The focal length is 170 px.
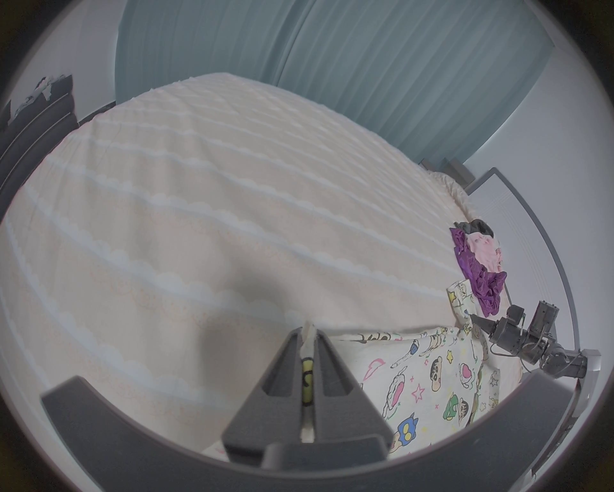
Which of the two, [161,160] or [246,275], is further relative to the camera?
[161,160]

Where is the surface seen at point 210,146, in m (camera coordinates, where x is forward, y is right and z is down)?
(0.220, -0.154, -0.161)

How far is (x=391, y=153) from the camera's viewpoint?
0.678 meters

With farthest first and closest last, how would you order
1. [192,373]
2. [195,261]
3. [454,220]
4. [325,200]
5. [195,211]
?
[454,220] → [325,200] → [195,211] → [195,261] → [192,373]

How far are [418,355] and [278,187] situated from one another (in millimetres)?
287

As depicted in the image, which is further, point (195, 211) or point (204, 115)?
point (204, 115)

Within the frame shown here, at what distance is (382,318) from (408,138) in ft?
4.897

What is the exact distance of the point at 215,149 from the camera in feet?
0.723

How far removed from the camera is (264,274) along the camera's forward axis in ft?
0.501

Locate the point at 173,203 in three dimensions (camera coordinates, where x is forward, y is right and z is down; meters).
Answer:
(0.148, -0.144, -0.047)

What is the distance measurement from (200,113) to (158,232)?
12.64 inches

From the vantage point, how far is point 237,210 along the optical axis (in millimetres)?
178

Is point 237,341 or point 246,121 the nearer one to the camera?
point 237,341

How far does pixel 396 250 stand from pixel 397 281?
2.51 inches

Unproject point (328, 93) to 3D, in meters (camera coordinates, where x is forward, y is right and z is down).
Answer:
(0.872, 0.147, -1.030)

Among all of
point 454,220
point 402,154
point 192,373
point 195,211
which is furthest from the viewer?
point 402,154

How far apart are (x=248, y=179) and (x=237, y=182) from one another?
0.70 inches

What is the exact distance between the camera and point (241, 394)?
94mm

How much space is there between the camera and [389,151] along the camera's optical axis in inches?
27.57

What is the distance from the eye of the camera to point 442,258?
344 mm

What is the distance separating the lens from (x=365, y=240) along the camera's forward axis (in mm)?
243

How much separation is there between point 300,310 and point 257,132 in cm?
34.2

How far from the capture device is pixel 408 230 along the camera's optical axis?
1.069ft
